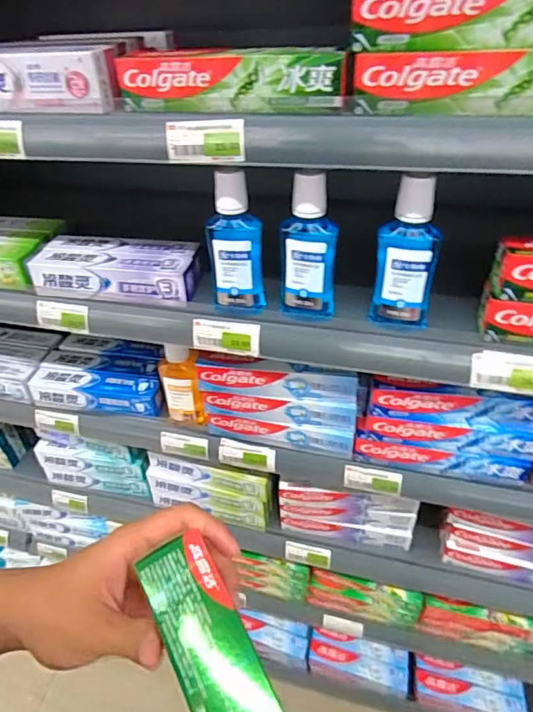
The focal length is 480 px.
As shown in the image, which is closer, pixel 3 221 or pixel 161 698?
pixel 3 221

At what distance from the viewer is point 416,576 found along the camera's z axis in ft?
2.991

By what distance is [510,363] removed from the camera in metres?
0.546

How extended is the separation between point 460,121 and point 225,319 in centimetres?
34.3

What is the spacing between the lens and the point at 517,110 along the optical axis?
0.389 metres

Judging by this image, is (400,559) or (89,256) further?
(400,559)

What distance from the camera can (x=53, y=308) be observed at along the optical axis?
0.662m

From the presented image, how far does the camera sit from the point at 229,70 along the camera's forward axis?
0.426 meters

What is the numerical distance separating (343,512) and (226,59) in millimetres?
719

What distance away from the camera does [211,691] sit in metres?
0.281

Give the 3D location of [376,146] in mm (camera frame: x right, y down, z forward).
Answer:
(102, -200, 434)

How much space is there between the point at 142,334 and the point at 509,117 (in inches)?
19.20

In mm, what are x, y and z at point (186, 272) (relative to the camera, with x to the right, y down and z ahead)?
(-105, -114, 613)

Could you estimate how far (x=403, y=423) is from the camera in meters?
0.672

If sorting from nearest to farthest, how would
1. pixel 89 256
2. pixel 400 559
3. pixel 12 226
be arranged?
pixel 89 256, pixel 12 226, pixel 400 559

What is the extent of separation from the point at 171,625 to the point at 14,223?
2.174ft

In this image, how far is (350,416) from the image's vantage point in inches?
27.60

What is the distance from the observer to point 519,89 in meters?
0.376

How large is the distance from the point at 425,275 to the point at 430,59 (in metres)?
0.223

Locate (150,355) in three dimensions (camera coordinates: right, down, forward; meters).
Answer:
(-0.210, -0.010, 0.860)

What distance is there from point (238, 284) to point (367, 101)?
0.844ft

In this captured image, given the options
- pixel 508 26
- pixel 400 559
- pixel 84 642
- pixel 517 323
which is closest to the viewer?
pixel 84 642

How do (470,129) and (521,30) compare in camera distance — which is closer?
(521,30)
